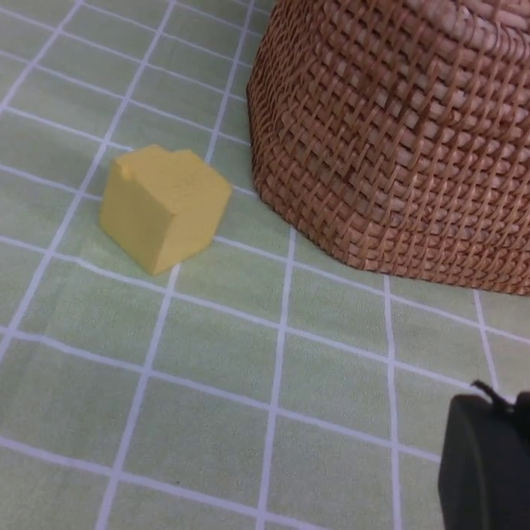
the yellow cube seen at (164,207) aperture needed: 0.05 m
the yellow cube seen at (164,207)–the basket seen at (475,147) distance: 0.12 m
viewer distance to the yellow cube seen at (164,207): 0.24 m
